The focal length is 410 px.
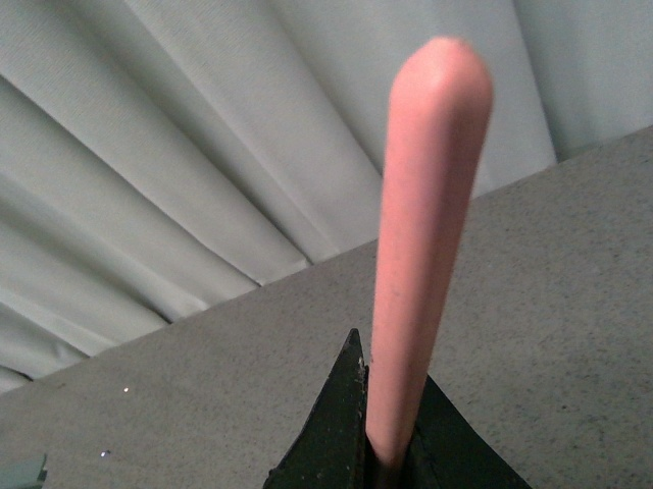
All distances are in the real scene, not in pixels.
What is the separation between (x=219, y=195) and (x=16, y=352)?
20.68 inches

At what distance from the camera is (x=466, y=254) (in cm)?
41.2

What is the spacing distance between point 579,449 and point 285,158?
33.1 cm

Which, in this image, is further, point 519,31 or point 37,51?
point 519,31

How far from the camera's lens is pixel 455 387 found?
33.8 centimetres

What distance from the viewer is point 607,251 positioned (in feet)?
1.108

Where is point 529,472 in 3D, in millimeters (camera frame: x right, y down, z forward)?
(139, 154, 277)

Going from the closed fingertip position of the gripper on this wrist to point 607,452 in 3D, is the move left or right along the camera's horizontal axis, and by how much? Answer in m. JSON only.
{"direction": "right", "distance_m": 0.174}

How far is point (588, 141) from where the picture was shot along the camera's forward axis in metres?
0.431

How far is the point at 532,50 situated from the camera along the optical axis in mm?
375

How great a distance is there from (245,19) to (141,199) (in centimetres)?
22.9

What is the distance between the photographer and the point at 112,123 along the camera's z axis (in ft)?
1.195

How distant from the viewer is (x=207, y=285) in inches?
21.98

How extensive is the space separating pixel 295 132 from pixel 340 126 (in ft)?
0.150

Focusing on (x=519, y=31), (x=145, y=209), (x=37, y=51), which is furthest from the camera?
(x=145, y=209)

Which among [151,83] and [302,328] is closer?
[151,83]

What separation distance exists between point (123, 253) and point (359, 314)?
306mm

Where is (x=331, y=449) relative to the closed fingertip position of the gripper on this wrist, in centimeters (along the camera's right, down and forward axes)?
(-0.7, 0.8, -3.9)

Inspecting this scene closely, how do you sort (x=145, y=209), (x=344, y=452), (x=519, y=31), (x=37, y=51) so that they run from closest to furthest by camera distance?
1. (x=344, y=452)
2. (x=37, y=51)
3. (x=519, y=31)
4. (x=145, y=209)

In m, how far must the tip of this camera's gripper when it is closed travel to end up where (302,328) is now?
0.382

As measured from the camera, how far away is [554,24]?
35.5 cm

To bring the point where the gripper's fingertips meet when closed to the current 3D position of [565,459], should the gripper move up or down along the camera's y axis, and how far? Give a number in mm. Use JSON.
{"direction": "down", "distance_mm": 119}

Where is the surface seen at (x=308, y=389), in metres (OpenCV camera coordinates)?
(-0.019, 0.145, 0.419)

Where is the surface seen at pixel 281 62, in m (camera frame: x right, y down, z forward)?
(-0.038, -0.158, 0.341)

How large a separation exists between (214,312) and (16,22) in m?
0.390

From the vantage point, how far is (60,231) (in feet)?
1.707

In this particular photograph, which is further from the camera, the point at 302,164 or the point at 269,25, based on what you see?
the point at 302,164
